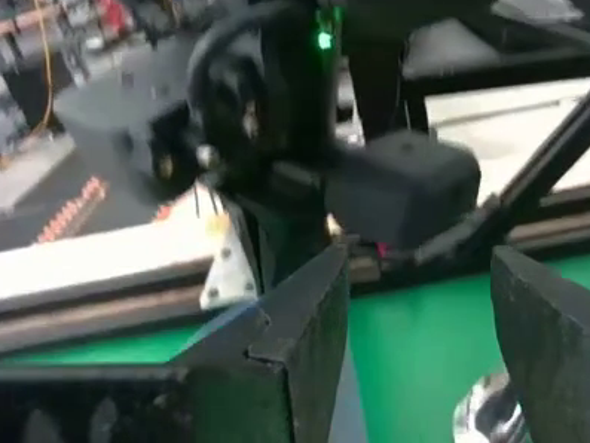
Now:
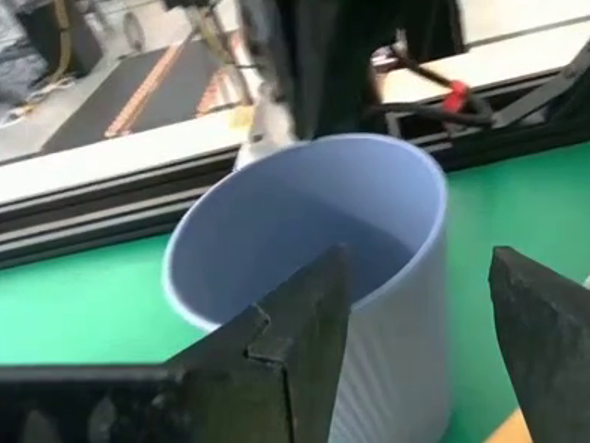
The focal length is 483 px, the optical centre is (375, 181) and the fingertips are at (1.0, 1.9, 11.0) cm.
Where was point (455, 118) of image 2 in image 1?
[383, 255]
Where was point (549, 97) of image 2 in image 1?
[455, 239]
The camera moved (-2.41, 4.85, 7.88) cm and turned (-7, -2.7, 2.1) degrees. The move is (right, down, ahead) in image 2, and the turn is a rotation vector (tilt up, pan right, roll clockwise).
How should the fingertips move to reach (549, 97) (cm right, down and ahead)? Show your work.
In image 1: (455, 239)
Lens distortion: small
With the camera's turn undone = (455, 239) rotated by (7, 2.7, -2.1) degrees = (479, 177)
Shift in y = 177 - 97 = 80 px
Pixels from centre = 177 - 181 = -4 px
Depth = (focal length × move down - pixels from centre × move ahead) / shift = (483 × 4.85 - (-4) × 7.88) / 80 = (2342.55 - (-31.52)) / 80 = 2374.07 / 80 = 29.7 cm
Right of the camera = (x - centre x) × depth / focal length = (549 - 375) × 29.7 / 483 = 10.7 cm
Down from the camera = (y - centre y) × depth / focal length = (97 - 181) × 29.7 / 483 = -5.2 cm
Offset = (right, down, depth) - fingertips = (10.7, -5.2, 29.7) - (1.0, 1.9, 11.0) = (9.7, -7.1, 18.7) cm
Would the fingertips close on that exact spot? no
